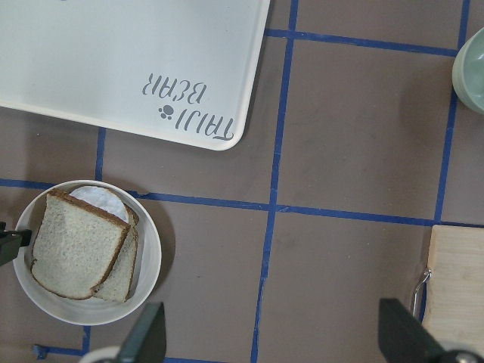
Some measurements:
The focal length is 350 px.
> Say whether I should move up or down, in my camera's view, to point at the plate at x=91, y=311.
down
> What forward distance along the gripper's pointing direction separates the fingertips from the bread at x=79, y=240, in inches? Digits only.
11.3
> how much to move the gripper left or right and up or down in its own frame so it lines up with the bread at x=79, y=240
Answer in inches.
8.8 left; 1.9 down
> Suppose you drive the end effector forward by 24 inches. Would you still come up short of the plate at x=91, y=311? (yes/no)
no
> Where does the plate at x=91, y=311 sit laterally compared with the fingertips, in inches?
8.9 left
